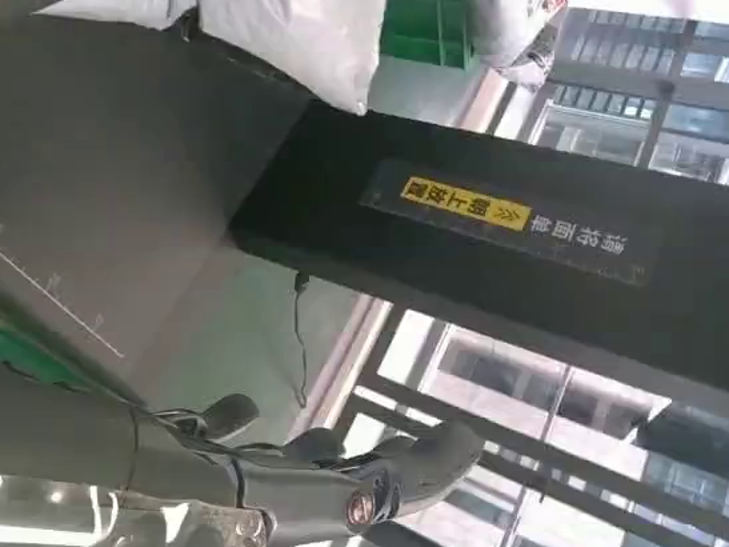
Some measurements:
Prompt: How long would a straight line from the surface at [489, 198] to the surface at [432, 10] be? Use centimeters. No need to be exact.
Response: 28 centimeters

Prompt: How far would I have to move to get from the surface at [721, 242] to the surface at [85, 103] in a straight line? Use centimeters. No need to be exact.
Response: 41 centimeters

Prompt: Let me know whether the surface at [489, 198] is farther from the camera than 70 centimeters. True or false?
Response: false

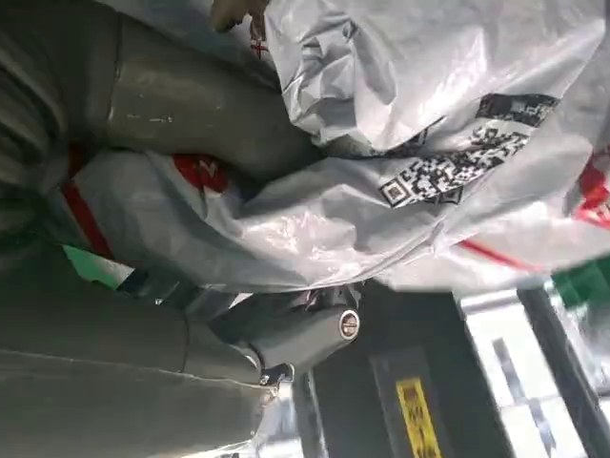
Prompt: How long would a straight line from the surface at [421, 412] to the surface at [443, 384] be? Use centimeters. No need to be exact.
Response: 3 centimeters

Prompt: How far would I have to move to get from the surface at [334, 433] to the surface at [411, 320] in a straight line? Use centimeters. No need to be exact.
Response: 13 centimeters

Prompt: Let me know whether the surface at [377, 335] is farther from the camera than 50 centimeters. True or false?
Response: false

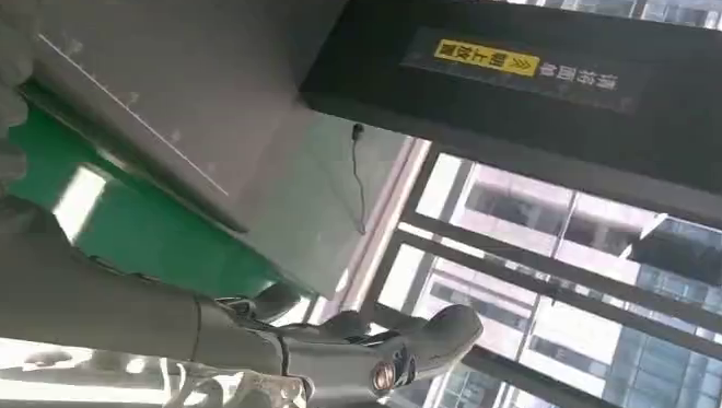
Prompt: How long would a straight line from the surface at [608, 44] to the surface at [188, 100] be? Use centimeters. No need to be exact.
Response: 37 centimeters

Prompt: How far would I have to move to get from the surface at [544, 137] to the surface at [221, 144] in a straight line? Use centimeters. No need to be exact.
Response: 28 centimeters

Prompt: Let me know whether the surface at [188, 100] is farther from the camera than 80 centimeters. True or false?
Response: false

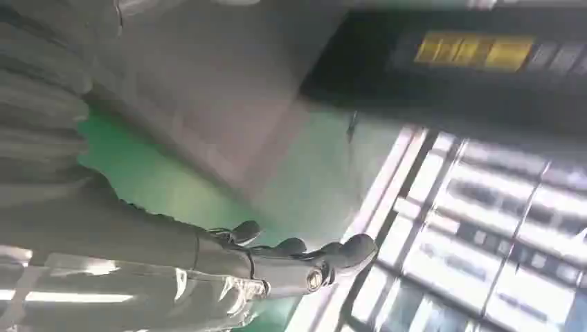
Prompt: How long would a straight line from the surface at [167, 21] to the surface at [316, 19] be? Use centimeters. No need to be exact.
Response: 20 centimeters

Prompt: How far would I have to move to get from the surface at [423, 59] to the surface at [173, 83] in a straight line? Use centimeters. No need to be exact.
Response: 25 centimeters

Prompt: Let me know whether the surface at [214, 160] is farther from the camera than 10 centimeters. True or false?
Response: true

